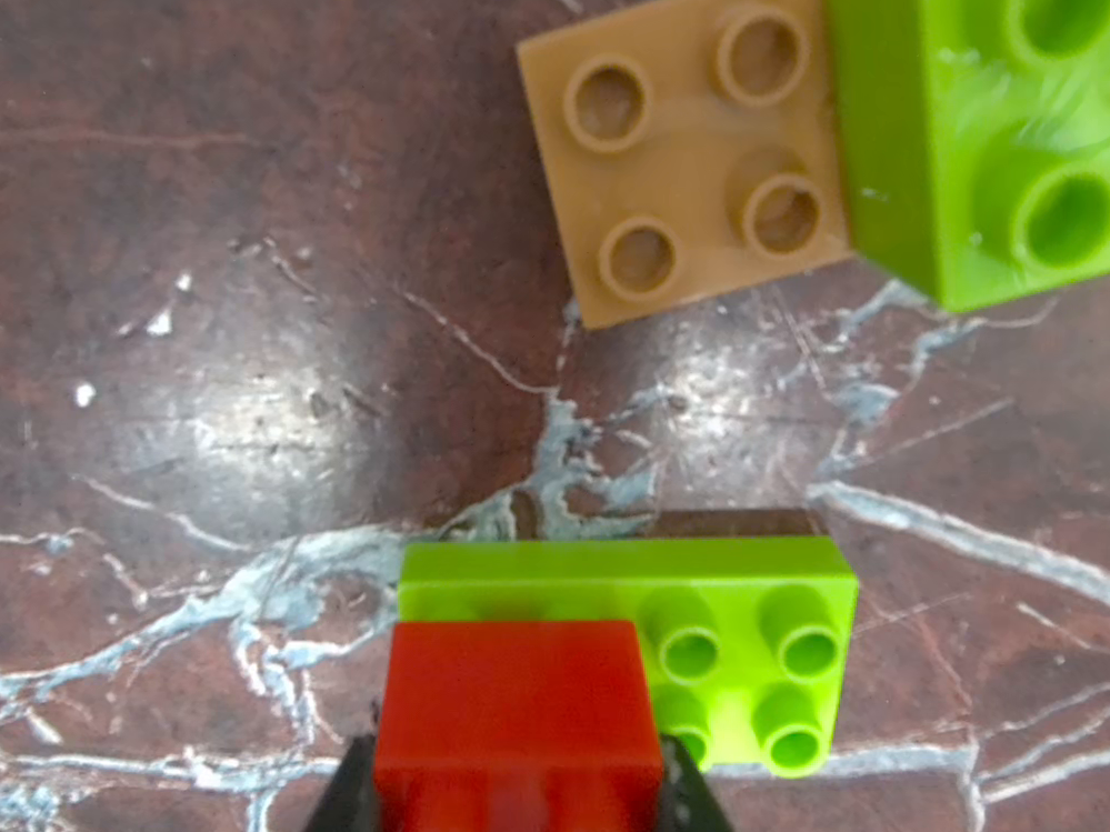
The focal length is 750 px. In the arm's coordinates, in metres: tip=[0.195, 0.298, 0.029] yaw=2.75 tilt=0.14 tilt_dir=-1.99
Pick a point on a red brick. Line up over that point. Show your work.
Red brick: pixel (517, 689)
Where the gripper would land: (515, 771)
Error right in the picture ≈ 0.000 m
Error up in the picture ≈ 0.015 m
Picture right, in the arm's axes = (cos(yaw), sin(yaw)) = (cos(2.75), sin(2.75)) = (-0.924, 0.382)
Picture up, in the arm's axes = (-sin(yaw), cos(yaw)) = (-0.382, -0.924)
Move = error right · picture right + error up · picture up = 0.000 · (-0.924, 0.382) + 0.015 · (-0.382, -0.924) = (-0.006, -0.014) m
Target = tip + move = (0.195, 0.298) + (-0.006, -0.014) = (0.189, 0.284) m
Distance to move = √((-0.006)² + (-0.014)²) = 0.015 m
Lined up to begin with (within 0.02 m)? 0.015 < 0.02, so yes
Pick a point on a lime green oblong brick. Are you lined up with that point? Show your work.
Lime green oblong brick: pixel (755, 658)
Where the gripper would land: (515, 771)
Error right in the picture ≈ 0.034 m
Error up in the picture ≈ 0.006 m
Picture right, in the arm's axes = (cos(yaw), sin(yaw)) = (cos(2.75), sin(2.75)) = (-0.924, 0.382)
Picture up, in the arm's axes = (-sin(yaw), cos(yaw)) = (-0.382, -0.924)
Move = error right · picture right + error up · picture up = 0.034 · (-0.924, 0.382) + 0.006 · (-0.382, -0.924) = (-0.034, 0.007) m
Target = tip + move = (0.195, 0.298) + (-0.034, 0.007) = (0.161, 0.305) m
Distance to move = √((-0.034)² + 0.007²) = 0.035 m
Lined up (within 0.02 m)? 0.035 ≥ 0.02, so no
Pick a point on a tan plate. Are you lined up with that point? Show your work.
Tan plate: pixel (687, 152)
Where the gripper would land: (515, 771)
Error right in the picture ≈ 0.018 m
Error up in the picture ≈ 0.071 m
Picture right, in the arm's axes = (cos(yaw), sin(yaw)) = (cos(2.75), sin(2.75)) = (-0.924, 0.382)
Picture up, in the arm's axes = (-sin(yaw), cos(yaw)) = (-0.382, -0.924)
Move = error right · picture right + error up · picture up = 0.018 · (-0.924, 0.382) + 0.071 · (-0.382, -0.924) = (-0.044, -0.059) m
Target = tip + move = (0.195, 0.298) + (-0.044, -0.059) = (0.151, 0.239) m
Distance to move = √((-0.044)² + (-0.059)²) = 0.074 m
Lined up (within 0.02 m)? 0.074 ≥ 0.02, so no
